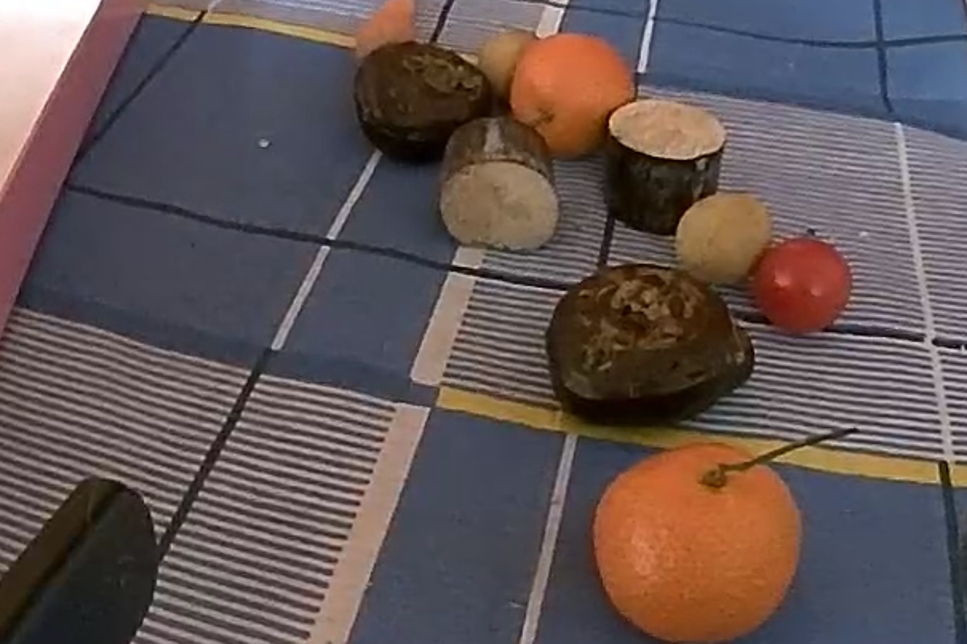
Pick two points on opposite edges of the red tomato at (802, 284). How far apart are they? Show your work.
Real size: about 2.6 cm
Endpoints: (750, 284), (851, 284)
Apparent size = 851 - 750 = 101 px
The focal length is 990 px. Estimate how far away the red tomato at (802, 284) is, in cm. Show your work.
Distance from the camera = focal length * real size / apparent size = 990 * 2.6 / 101 = 25.5 cm
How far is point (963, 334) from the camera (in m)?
0.251
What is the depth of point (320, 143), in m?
0.301
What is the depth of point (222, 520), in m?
0.192
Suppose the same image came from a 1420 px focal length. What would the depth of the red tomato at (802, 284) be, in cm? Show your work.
Distance from the camera = focal length * real size / apparent size = 1420 * 2.6 / 101 = 36.6 cm
